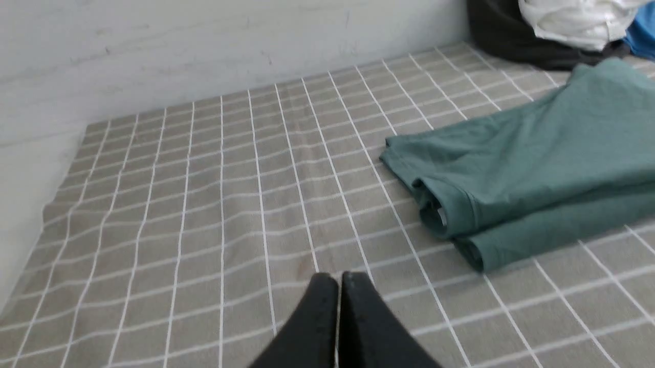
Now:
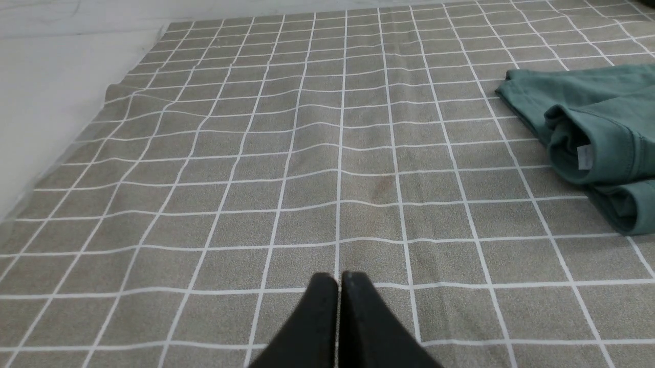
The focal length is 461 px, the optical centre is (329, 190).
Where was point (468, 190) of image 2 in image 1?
[369, 255]
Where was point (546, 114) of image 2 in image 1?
[413, 184]
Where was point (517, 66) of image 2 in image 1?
[393, 130]
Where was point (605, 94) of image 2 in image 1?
[459, 150]
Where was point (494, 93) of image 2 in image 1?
[378, 159]
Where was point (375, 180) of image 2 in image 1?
[297, 260]
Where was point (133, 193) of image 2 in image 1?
[92, 315]
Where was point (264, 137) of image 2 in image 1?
[197, 234]
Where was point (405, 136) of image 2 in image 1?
[315, 212]
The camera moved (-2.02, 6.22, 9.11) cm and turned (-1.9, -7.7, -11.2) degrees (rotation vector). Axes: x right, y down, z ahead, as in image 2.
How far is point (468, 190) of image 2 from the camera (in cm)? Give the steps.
In image 1: (369, 255)
Lens distortion: small
Corrected for the turn = (369, 255) rotated by (1.9, 7.7, 11.2) degrees = (420, 253)
Disparity in y = 253 − 190 = 63 px
Pixels from centre = 253 − 190 = 63 px
Depth = (focal length × move down − pixels from centre × move ahead) / disparity = (461 × 6.22 − 63 × 9.11) / 63 = (2867.42 − 573.93) / 63 = 2293.49 / 63 = 36.4 cm
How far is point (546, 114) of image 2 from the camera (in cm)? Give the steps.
In image 1: (413, 184)
Lens distortion: small
Corrected for the turn = (413, 184) rotated by (1.9, 7.7, 11.2) degrees = (480, 192)
Disparity in y = 192 − 114 = 78 px
Pixels from centre = 192 − 190 = 2 px
Depth = (focal length × move down − pixels from centre × move ahead) / disparity = (461 × 6.22 − 2 × 9.11) / 78 = (2867.42 − 18.22) / 78 = 2849.2 / 78 = 36.5 cm
